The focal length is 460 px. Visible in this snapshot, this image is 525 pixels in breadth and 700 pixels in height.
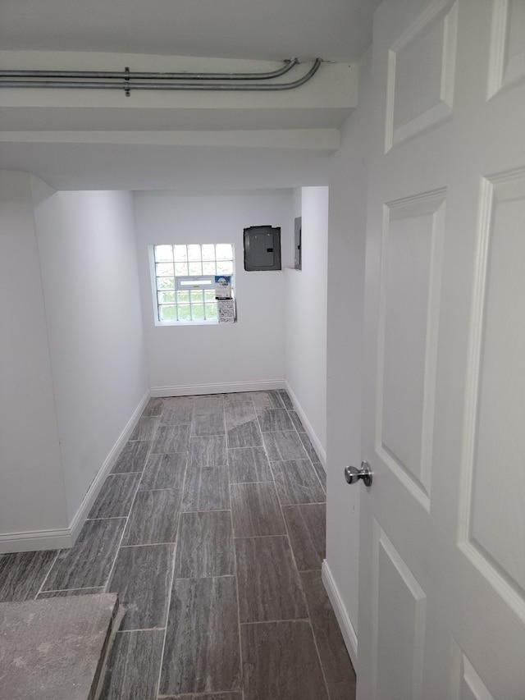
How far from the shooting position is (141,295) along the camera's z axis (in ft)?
16.5

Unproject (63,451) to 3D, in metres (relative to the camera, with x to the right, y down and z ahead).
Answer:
(-1.11, 0.57, 2.55)

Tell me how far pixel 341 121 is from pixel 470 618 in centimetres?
153

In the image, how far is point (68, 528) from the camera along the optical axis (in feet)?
8.59

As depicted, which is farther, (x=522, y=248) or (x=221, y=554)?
(x=221, y=554)

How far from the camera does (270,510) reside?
2.98 metres

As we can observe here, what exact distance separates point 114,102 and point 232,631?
83.7 inches

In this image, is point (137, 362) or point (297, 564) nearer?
point (297, 564)

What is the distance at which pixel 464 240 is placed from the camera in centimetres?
77

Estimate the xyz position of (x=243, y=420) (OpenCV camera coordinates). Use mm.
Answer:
(-190, 696, 4531)

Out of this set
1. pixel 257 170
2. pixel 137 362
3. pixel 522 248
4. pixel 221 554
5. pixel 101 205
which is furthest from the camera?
pixel 137 362

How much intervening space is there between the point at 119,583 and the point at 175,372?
122 inches

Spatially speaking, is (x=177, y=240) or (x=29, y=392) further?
(x=177, y=240)

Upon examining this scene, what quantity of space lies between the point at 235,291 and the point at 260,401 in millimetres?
1251

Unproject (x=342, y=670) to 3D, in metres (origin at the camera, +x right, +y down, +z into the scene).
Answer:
(0.32, 1.28, 1.84)

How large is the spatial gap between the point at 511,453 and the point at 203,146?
1.44 metres

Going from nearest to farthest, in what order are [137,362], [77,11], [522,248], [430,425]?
[522,248]
[430,425]
[77,11]
[137,362]

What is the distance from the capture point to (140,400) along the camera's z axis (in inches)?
188

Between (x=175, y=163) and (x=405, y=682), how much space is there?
190cm

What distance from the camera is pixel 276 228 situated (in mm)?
4973

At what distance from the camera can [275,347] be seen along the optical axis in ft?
17.4

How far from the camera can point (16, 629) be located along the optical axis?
1940 mm

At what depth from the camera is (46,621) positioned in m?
1.98
